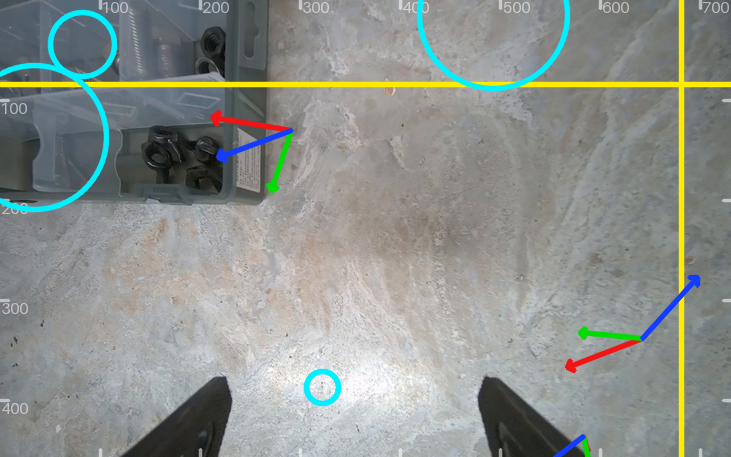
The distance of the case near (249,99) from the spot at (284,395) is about 20.8cm.
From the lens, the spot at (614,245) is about 15.2cm away.
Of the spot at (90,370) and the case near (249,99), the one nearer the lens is the case near (249,99).
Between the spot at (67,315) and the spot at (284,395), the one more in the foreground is the spot at (284,395).
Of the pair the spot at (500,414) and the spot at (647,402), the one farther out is the spot at (647,402).
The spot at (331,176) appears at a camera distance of 19.2cm.
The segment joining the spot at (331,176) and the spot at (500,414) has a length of 16.1cm.
